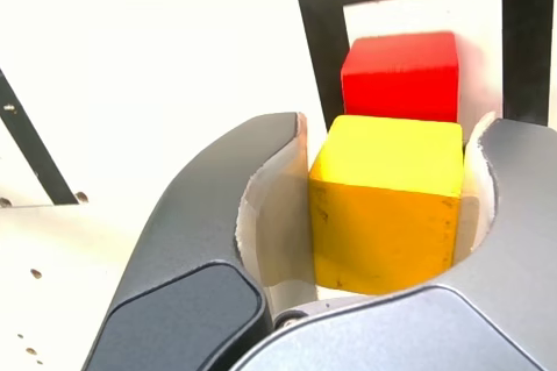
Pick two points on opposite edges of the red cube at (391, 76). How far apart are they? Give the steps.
Real span ≈ 4.0 cm
Opposite edges: (341, 76), (458, 76)
Span in the image = 458 - 341 = 117 px
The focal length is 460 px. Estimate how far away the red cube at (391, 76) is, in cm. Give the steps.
Distance from the camera = focal length × real span / span in the image = 460 × 4.0 / 117 = 15.7 cm
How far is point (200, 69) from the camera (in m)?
0.217
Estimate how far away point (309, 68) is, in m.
0.206
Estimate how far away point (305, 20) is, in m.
0.195
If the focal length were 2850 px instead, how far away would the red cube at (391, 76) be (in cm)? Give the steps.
Distance from the camera = focal length × real span / span in the image = 2850 × 4.0 / 117 = 97.4 cm
